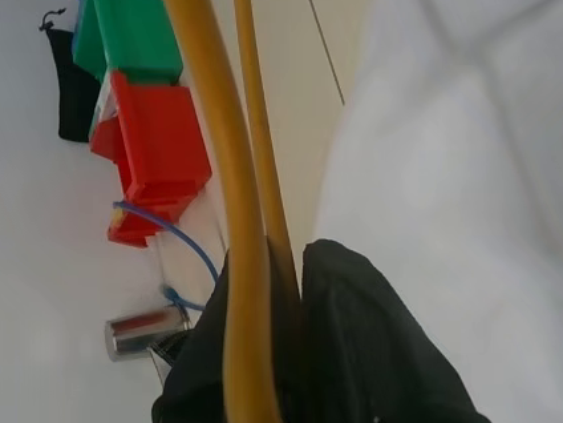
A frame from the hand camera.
1. How far is the spot at x=181, y=301 from the spot at x=132, y=306? Measure in mm. Tell me briefly.
approx 68 mm
2. checking depth order, the spot at x=547, y=415 or the spot at x=116, y=331 nearer the camera? Answer in a sentence.
It's the spot at x=547, y=415.
3. Where along the depth axis is the spot at x=433, y=124, counting from the camera? Measure in mm. Tell me briefly.
Somewhere near 222 mm.
4. How far is the spot at x=116, y=331 to the spot at x=547, y=415? Measure in mm. Answer in a sentence.
I'd say 442 mm.
5. Camera-to-spot at x=183, y=225 range? Measure in mm. Tell me briefly.
Depth: 565 mm.
6. What's the range from the camera to the spot at x=132, y=306? Measure in mm. Tell me briefly.
607 mm, roughly.
7. How far does the camera sit from the spot at x=104, y=334? Measure in mm. Tell me briefly.
Roughly 560 mm from the viewpoint.
